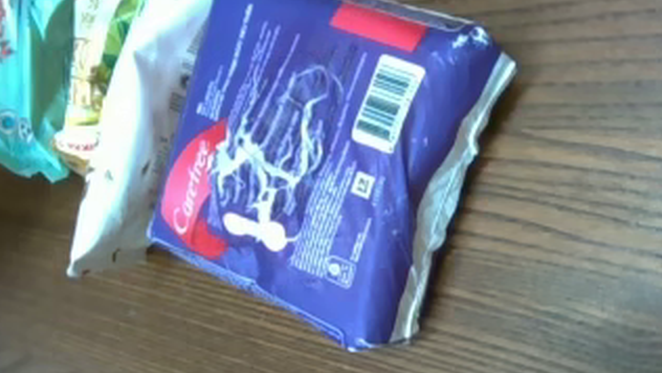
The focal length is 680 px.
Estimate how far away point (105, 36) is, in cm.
32.1
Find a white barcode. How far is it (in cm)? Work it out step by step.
Position in the image: (399, 76)
Edges: (371, 145), (404, 61)
Apparent size = √((404 - 371)² + (145 - 61)²) = 90 px
True size ≈ 3.2 cm
Depth = focal length · true size / apparent size = 680 · 3.2 / 90 = 24.2 cm
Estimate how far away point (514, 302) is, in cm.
28.6
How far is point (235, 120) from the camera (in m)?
0.271
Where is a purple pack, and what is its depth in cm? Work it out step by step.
Position in the image: (348, 82)
Edges: (266, 297), (377, 1)
Apparent size = √((377 - 266)² + (297 - 1)²) = 316 px
True size ≈ 12.2 cm
Depth = focal length · true size / apparent size = 680 · 12.2 / 316 = 26.3 cm
